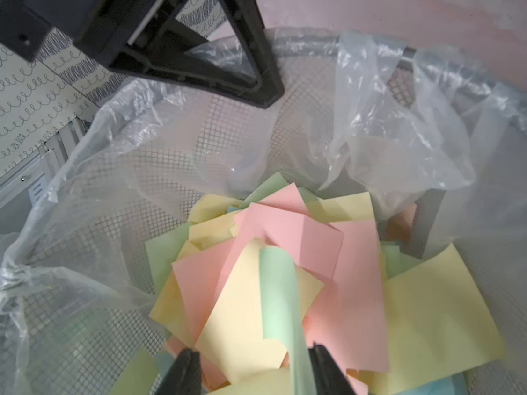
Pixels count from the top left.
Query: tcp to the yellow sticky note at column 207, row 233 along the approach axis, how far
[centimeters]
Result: ~13.2 centimeters.
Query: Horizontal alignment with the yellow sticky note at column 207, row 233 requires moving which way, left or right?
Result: Left.
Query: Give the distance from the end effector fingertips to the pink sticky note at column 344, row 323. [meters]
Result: ~0.109 meters.
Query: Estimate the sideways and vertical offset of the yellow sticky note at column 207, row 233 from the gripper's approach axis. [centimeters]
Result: 3.2 centimeters to the left and 4.7 centimeters down.
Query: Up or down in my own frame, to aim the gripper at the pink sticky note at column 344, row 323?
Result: Down.
